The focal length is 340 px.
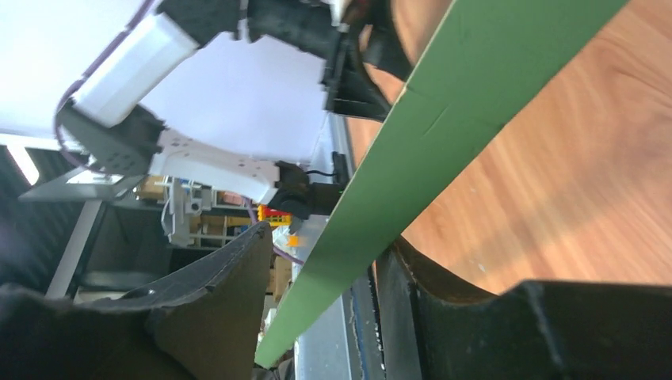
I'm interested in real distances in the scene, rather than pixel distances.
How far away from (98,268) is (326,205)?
13.935 feet

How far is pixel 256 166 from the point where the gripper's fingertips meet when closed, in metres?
0.446

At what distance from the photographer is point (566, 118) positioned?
0.229 meters

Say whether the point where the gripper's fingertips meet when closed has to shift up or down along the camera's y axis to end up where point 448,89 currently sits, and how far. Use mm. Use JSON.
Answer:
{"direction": "up", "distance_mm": 38}

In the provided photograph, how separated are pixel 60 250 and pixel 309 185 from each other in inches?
172.01

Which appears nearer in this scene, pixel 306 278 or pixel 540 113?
pixel 306 278

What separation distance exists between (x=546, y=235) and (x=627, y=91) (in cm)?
10.0

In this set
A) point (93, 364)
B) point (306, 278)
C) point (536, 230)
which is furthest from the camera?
point (536, 230)

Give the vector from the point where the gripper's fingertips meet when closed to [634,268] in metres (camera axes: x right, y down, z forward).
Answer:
(0.169, 0.026, 0.033)

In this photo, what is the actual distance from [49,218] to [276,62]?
399.1cm

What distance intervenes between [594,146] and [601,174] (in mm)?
19

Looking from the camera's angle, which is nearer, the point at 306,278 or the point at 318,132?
the point at 306,278

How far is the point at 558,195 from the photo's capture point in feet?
0.754

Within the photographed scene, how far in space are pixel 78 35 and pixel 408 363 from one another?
853 mm

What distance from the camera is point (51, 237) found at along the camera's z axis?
3.560 m

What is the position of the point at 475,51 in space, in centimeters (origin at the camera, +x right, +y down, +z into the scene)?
(2.7, -2.6, 6.3)

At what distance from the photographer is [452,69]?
6.6 centimetres

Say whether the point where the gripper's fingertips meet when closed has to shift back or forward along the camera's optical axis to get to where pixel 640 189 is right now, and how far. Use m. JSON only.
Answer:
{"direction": "forward", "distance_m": 0.034}

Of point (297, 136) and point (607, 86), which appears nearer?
point (607, 86)

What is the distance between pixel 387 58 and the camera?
0.415 metres

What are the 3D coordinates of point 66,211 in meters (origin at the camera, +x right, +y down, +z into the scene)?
(-2.993, 0.267, 3.793)

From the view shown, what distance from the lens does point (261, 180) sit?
1.856ft

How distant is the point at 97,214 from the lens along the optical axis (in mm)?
4110

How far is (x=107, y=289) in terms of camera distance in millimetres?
3738

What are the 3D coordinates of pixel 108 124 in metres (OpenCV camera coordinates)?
(-0.289, -0.082, 0.435)

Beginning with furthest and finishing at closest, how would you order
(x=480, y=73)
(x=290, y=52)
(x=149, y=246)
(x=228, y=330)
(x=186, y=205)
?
(x=149, y=246), (x=186, y=205), (x=290, y=52), (x=228, y=330), (x=480, y=73)

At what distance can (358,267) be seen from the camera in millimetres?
120
